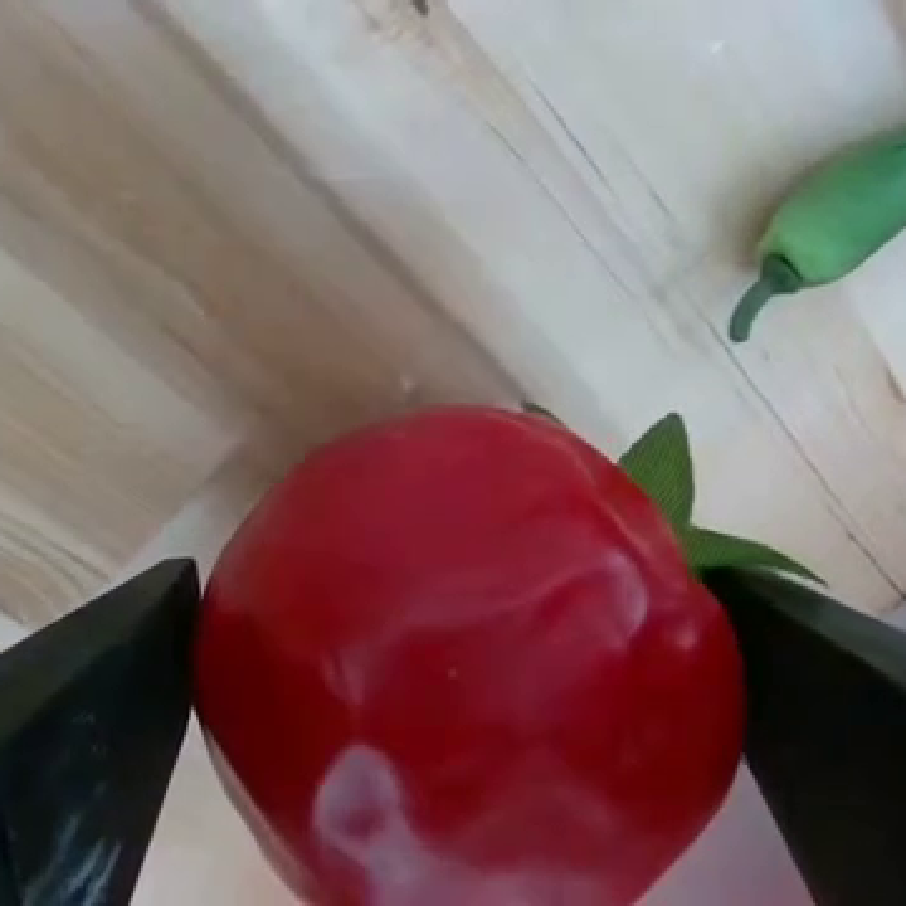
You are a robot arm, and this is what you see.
**Question:** By the rule that equal-sized things look smaller with distance, which of two equal-sized objects at these positions would seem smallest, the green chilli or the red tomato @ (474, 683)?
**Answer:** The green chilli.

**Question:** With x counting up from the image's left edge, would assigning the green chilli's x to the red tomato @ (474, 683) by mistake give an x that is too large or too small?
**Answer:** Too large.

**Question:** If every pixel's y is replaced by the image height minus y, which side of the green chilli does the red tomato @ (474, 683) land on, right or left?
**Answer:** Left.

**Question:** Is the claim 'the green chilli is nearer the camera than the red tomato @ (474, 683)' true?
**Answer:** No.

